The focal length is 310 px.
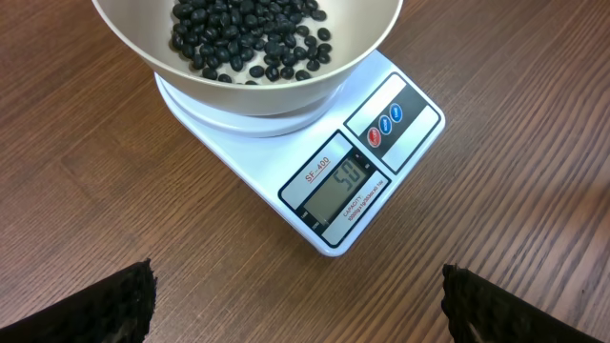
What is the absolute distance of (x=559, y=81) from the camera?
302 millimetres

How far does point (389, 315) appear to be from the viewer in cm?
22.1

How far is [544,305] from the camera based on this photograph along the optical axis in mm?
239

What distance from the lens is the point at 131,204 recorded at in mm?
219

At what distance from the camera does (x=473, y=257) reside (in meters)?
0.241

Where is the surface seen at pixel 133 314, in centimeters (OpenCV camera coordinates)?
(-4.7, 3.9, 8.4)

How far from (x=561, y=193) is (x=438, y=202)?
11.8 centimetres

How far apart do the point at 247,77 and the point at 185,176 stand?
8.6cm

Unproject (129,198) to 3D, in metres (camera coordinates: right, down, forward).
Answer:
(-0.126, 0.018, 0.219)

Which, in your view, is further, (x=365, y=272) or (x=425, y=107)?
(x=425, y=107)

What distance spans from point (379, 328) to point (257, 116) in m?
0.171

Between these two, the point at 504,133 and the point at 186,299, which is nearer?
the point at 186,299

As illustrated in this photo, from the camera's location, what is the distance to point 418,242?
0.239 meters

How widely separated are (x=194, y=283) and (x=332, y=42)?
197mm

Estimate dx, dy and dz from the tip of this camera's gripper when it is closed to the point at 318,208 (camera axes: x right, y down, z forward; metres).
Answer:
(0.010, -0.009, 0.120)

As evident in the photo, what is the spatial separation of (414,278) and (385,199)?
64 millimetres

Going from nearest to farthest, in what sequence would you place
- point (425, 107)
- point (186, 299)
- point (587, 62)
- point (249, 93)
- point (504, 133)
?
point (249, 93), point (186, 299), point (425, 107), point (504, 133), point (587, 62)

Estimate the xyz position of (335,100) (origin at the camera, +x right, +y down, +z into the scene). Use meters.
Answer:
(0.023, -0.055, 0.235)

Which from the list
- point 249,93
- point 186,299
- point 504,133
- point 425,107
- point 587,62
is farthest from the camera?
point 587,62

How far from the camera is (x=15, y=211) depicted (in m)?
0.208

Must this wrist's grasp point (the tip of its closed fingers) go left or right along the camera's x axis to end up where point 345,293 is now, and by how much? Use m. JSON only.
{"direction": "right", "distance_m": 0.030}

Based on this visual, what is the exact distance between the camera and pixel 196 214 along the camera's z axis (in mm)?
222

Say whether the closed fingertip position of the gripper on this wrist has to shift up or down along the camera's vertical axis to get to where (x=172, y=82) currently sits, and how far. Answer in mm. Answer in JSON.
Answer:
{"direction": "up", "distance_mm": 78}

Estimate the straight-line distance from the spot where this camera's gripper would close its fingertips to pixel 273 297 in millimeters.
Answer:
132

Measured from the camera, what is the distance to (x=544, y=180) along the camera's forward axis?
0.269 meters

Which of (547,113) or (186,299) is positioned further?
(547,113)

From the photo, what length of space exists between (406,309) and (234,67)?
0.690 ft
